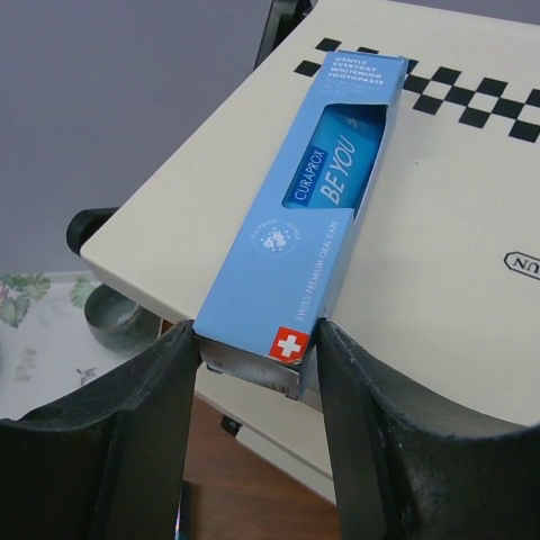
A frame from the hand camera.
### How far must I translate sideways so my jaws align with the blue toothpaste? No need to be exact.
right 4 cm

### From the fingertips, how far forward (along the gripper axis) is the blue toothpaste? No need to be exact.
8 cm

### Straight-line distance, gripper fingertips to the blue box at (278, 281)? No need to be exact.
2 cm

